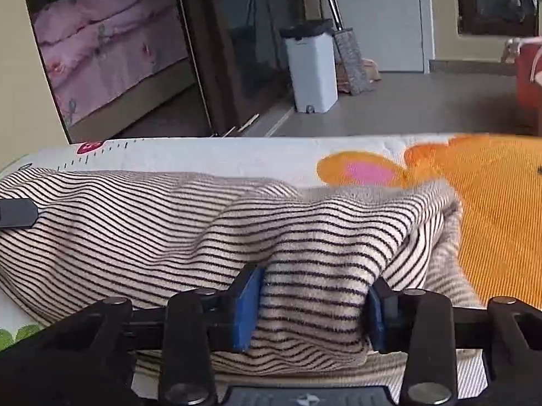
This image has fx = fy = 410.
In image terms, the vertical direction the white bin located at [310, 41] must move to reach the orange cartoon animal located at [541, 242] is down.
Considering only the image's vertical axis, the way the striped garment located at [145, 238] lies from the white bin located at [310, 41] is down.
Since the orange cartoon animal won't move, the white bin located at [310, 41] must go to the right in the image to meet it.
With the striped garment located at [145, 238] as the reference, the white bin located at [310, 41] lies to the right in the picture.
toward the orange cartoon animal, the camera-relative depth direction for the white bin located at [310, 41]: closer
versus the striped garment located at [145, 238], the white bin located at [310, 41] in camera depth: farther
